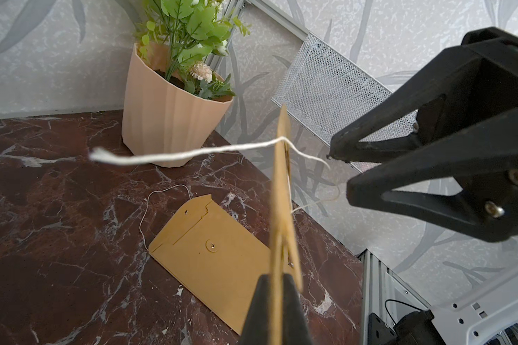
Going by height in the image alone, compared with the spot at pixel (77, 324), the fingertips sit higher.
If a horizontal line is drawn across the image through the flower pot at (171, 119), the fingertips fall below it.
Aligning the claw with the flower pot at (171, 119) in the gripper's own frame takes 191 mm to the left and 55 mm down.
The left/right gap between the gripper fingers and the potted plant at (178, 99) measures 168 mm to the left.
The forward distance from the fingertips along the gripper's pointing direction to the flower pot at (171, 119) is 346 mm.
